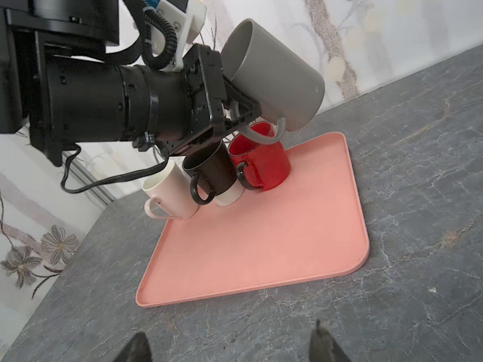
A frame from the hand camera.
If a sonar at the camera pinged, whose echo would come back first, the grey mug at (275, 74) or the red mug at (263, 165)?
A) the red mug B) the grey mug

B)

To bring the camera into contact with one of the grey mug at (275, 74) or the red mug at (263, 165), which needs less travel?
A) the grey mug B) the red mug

A)

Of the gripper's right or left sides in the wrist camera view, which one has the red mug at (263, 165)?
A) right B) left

A)

